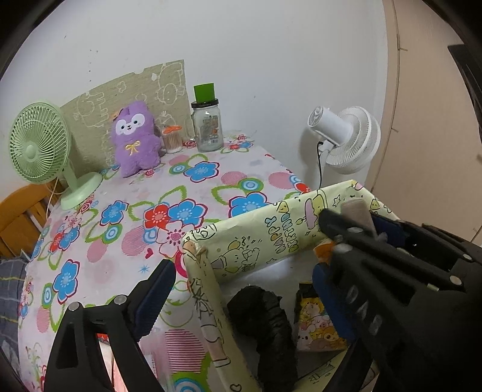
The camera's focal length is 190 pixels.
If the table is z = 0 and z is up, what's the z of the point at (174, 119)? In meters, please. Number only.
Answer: 0.084
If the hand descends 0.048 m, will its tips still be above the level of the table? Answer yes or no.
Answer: Yes
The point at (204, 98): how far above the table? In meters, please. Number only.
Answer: 0.149
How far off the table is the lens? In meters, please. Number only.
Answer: 0.206
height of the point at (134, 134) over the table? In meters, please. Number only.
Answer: 0.100
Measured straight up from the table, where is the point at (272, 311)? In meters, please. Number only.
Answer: 0.054
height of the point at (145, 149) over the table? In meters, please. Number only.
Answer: 0.054
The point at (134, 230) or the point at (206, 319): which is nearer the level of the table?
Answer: point at (134, 230)
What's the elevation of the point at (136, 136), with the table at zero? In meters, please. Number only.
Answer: 0.094
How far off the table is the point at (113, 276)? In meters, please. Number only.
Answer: 0.000
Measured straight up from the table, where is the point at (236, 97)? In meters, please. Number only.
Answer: 0.122
